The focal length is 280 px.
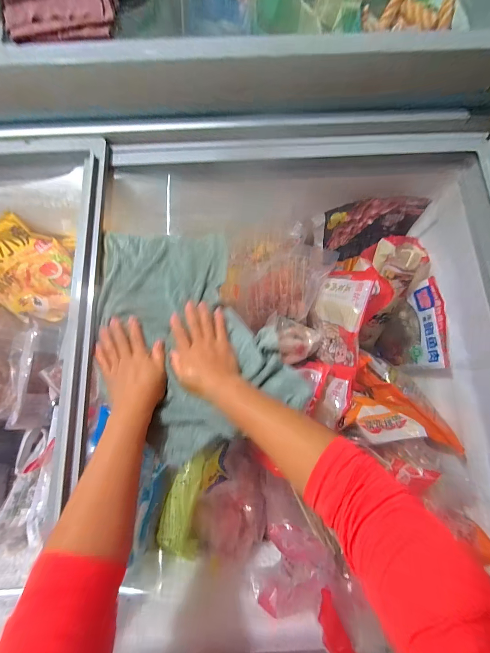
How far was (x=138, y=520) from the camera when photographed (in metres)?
0.529

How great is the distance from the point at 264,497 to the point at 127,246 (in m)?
0.594

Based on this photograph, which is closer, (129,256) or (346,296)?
(129,256)

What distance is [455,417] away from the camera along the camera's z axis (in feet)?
1.997

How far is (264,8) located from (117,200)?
56.4 cm

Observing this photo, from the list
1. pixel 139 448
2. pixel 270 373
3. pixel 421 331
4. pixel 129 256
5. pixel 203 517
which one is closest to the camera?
pixel 139 448

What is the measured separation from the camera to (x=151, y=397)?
418mm

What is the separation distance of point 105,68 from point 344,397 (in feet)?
2.450

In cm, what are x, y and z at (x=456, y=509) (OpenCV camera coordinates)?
(39.8, 34.4, 52.3)

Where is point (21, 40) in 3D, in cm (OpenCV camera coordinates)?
(-37.2, -47.6, 46.3)

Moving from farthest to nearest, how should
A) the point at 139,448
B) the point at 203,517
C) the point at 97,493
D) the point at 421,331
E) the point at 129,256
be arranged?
the point at 421,331
the point at 203,517
the point at 129,256
the point at 139,448
the point at 97,493

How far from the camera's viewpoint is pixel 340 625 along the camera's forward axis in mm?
389

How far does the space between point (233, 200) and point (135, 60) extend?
297 millimetres

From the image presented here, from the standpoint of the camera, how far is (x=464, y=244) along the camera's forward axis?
1.971 ft

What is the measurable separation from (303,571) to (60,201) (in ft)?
2.721

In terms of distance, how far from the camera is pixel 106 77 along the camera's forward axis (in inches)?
19.46

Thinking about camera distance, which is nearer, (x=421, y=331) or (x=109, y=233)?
(x=109, y=233)

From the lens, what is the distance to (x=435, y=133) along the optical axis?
583 millimetres

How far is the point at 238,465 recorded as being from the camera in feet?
1.952

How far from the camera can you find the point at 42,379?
0.679 meters

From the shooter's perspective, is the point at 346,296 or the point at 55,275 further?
the point at 55,275

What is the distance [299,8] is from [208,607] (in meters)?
1.206

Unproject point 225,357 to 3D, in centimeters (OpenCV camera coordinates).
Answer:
(-3.0, 4.9, 43.3)
